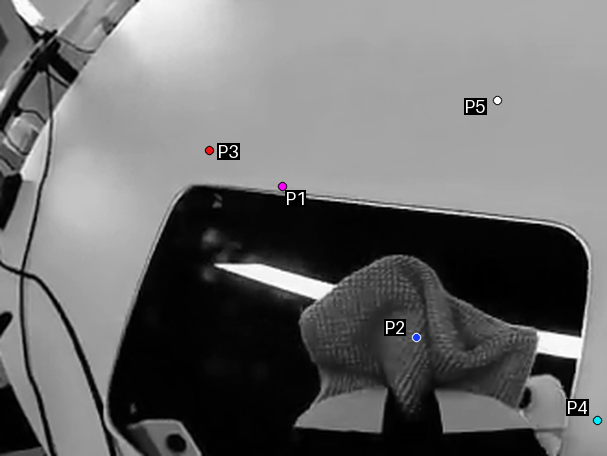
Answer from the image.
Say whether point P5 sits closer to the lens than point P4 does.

no

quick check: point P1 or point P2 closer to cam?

point P2

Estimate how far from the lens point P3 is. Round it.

26 cm

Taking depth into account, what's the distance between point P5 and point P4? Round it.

15 cm

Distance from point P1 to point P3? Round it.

8 cm

